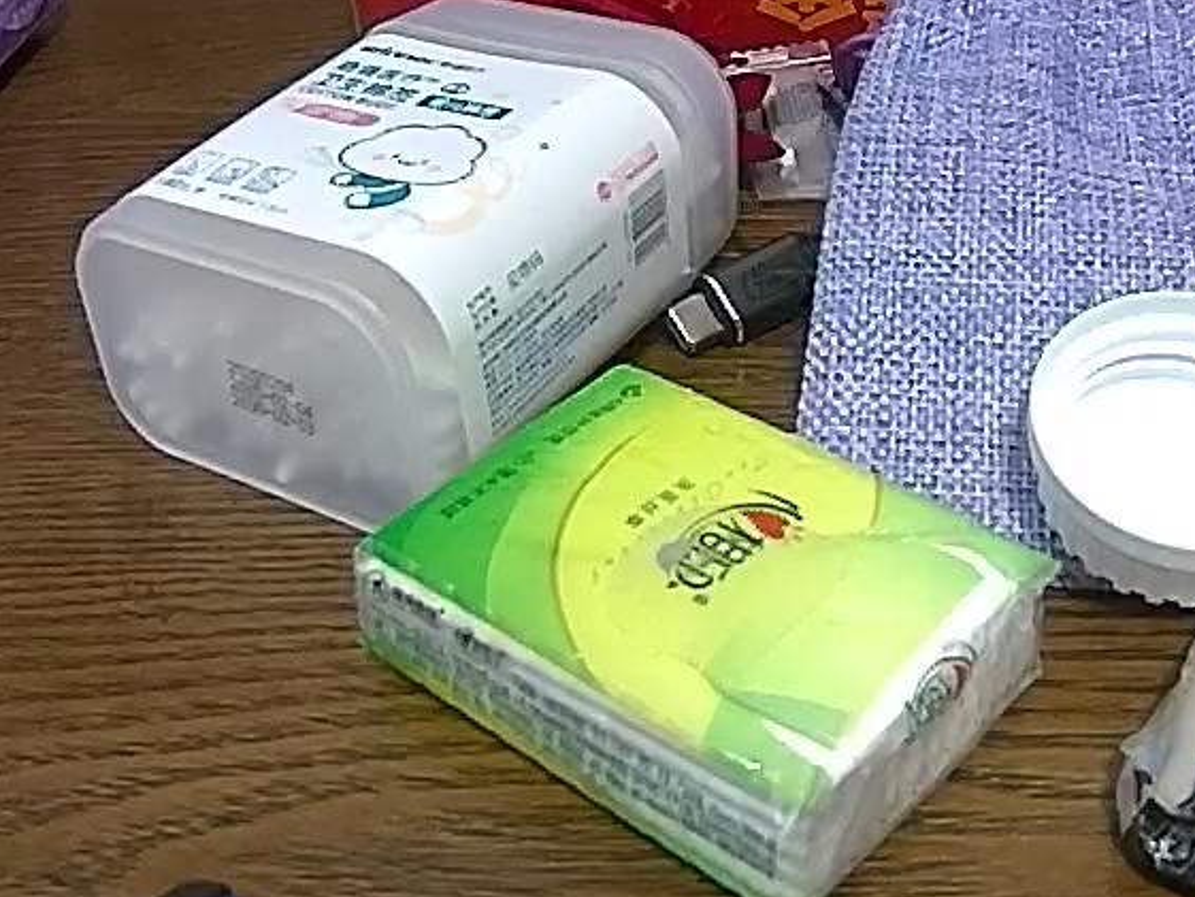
> Which direction, right or left, would a robot push the purple cloth pouch to get it to the green tissue pack?
left
> To put the white cap @ 1183,427 at the green tissue pack, which way in the frame must it move? Answer with up or down.
down
> Which way does the purple cloth pouch have to go in the picture to reach the white cap @ 1183,427? Up or down?
down
> left or right: which way must the white cap @ 1183,427 shift to be centred horizontally in the frame?
left
> Is the 100 mm finger gap wide enough to fit the green tissue pack? (Y/N)
Y
